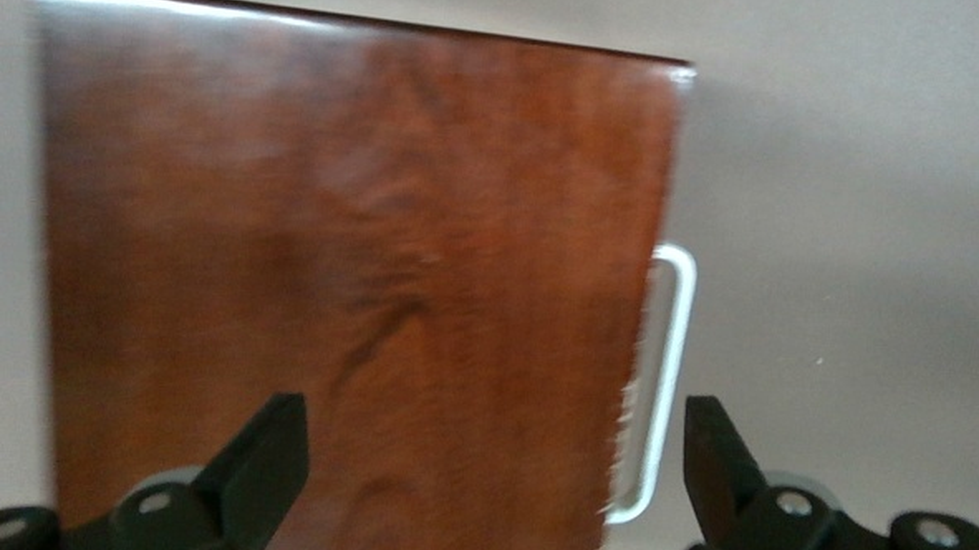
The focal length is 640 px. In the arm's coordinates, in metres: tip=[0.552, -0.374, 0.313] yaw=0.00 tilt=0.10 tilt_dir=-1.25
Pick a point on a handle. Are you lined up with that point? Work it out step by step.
Handle: pixel (671, 368)
Where the gripper would land: (502, 285)
Offset right in the image ≈ 0.127 m
Offset up in the image ≈ -0.150 m
Image right, in the arm's axes = (cos(yaw), sin(yaw)) = (cos(0.00), sin(0.00)) = (1.000, 0.000)
Image up, in the arm's axes = (-sin(yaw), cos(yaw)) = (0.000, 1.000)
Move = offset right · image right + offset up · image up = 0.127 · (1.000, 0.000) + (-0.150) · (0.000, 1.000) = (0.127, -0.150) m
Target = tip + move = (0.552, -0.374) + (0.127, -0.150) = (0.679, -0.524) m
Distance to move = √(0.127² + (-0.150)²) = 0.197 m
Lined up (within 0.02 m)? 0.197 ≥ 0.02, so no
